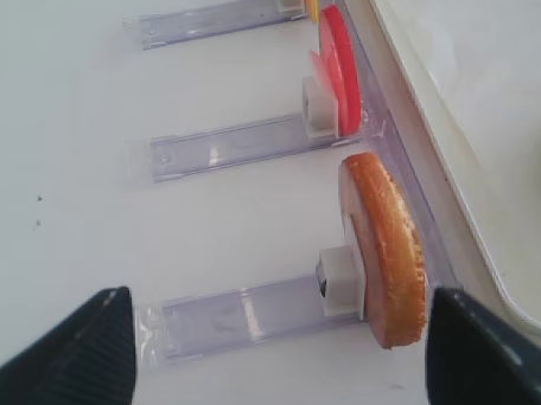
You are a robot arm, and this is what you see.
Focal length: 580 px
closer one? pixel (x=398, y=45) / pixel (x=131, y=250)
pixel (x=131, y=250)
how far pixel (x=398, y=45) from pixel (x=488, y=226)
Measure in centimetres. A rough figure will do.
15
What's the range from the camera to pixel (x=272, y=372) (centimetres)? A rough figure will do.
31
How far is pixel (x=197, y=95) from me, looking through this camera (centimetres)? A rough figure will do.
41
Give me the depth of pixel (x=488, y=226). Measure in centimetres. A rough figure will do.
33
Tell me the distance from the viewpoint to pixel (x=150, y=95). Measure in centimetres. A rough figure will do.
42
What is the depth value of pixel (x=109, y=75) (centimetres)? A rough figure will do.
43
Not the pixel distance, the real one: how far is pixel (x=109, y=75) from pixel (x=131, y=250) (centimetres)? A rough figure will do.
15
